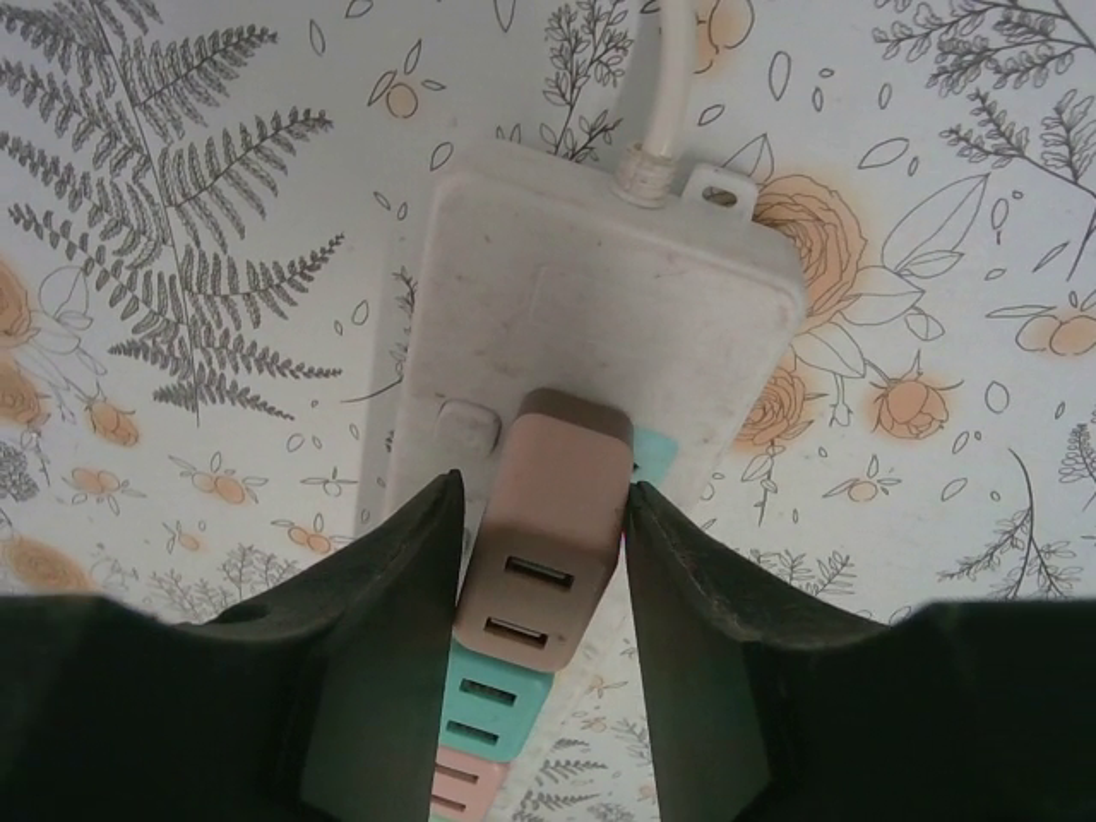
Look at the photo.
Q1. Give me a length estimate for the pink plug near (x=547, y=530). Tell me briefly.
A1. Around 2.2 inches, longest side.

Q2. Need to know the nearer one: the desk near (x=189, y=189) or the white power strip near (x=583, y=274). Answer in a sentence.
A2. That's the white power strip.

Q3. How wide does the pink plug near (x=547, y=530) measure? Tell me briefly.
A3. Around 1.0 inches, I'd say.

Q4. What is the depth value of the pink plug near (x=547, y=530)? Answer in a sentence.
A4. The depth is 4.9 inches.

